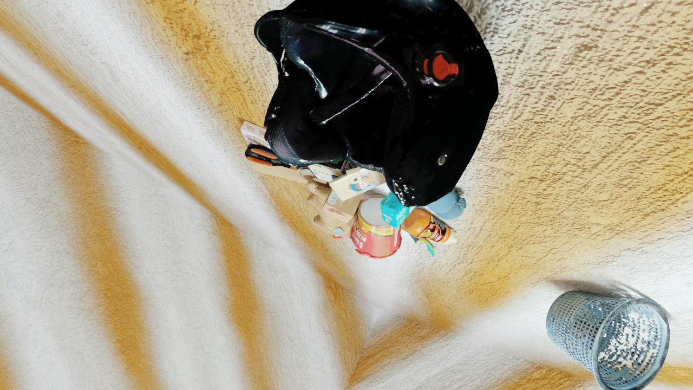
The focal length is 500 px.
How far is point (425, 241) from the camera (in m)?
1.445
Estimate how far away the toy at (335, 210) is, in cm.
139.9
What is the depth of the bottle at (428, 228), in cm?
123.9
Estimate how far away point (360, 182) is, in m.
1.084
